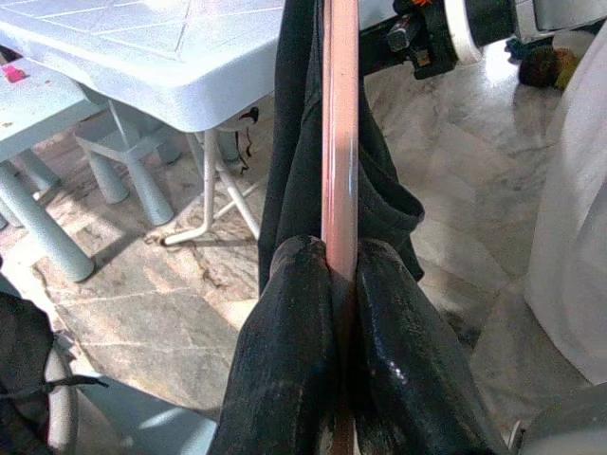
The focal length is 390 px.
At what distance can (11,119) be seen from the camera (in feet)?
3.074

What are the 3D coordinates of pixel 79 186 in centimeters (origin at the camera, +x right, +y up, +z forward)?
(-87.0, 16.0, 146.7)

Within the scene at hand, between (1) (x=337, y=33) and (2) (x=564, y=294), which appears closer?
(1) (x=337, y=33)

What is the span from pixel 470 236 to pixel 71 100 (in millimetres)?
1139

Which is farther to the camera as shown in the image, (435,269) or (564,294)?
(435,269)

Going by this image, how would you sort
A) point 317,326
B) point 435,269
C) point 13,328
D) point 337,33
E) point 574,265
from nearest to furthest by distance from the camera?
1. point 317,326
2. point 337,33
3. point 13,328
4. point 574,265
5. point 435,269

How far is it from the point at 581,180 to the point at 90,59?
30.64 inches

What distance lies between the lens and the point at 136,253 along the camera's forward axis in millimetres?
1197

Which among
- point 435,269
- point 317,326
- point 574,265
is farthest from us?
point 435,269

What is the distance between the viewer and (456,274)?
1029 mm

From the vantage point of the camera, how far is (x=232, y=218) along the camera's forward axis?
1.250 meters

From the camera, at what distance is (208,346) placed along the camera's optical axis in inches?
37.73

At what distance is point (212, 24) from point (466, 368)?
15.98 inches

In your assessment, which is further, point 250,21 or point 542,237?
point 542,237

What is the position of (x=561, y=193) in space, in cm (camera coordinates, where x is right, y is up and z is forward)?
(50.4, 6.7, 74.5)

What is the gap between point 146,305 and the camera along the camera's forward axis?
3.482ft

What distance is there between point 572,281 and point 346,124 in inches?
33.57

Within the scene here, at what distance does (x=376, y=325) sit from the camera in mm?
63

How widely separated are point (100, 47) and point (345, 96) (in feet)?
1.329

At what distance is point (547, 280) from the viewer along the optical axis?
83.4 centimetres

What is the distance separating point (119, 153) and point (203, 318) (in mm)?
543

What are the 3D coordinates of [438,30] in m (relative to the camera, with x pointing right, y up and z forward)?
(0.094, 0.139, 0.268)

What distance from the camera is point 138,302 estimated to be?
1.069 m
